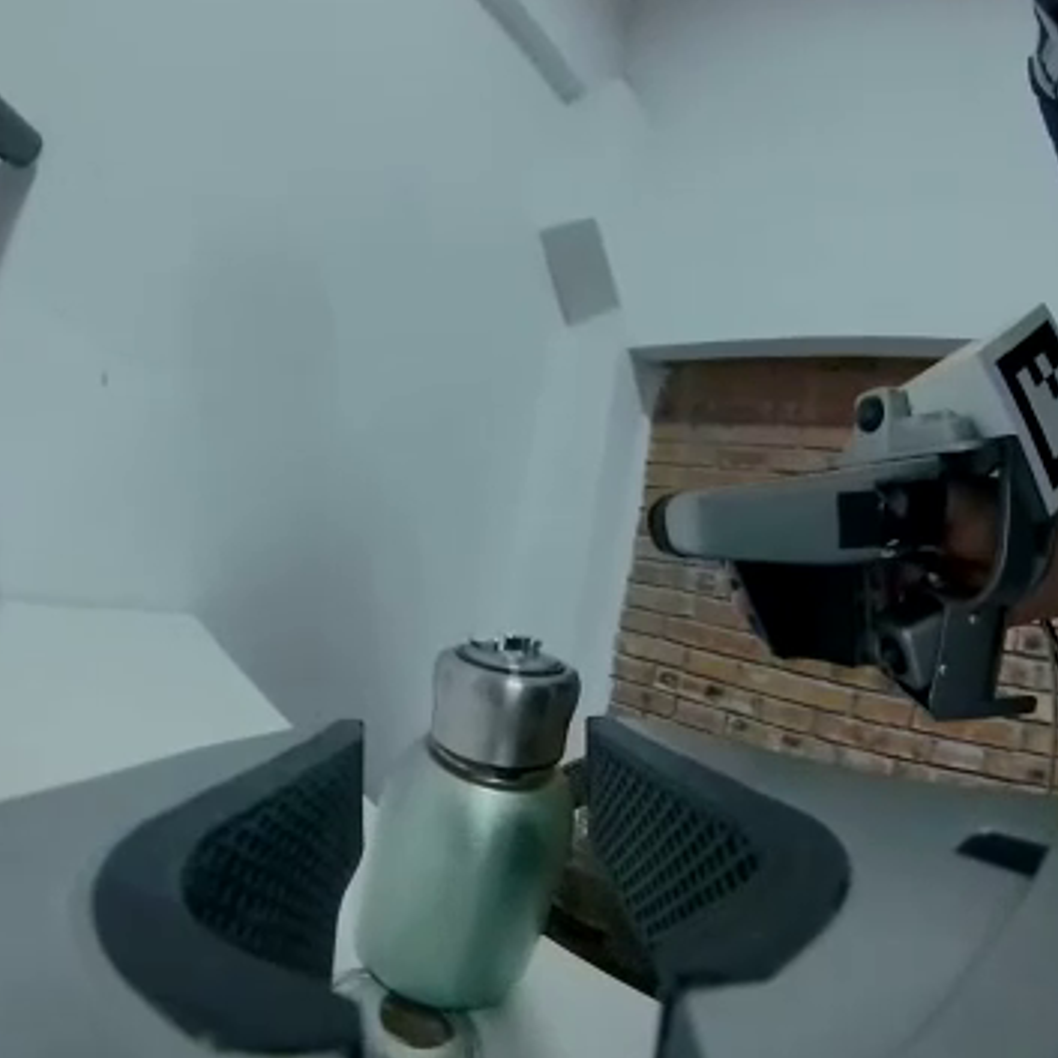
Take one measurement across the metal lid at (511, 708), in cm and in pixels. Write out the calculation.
True span ≈ 4.9 cm
Opposite edges: (434, 704), (574, 712)
Span in pixels = sqrt((574 - 434)^2 + (712 - 704)^2) = 140 px
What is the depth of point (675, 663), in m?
0.897
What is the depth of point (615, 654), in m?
0.983
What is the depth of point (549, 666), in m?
0.153
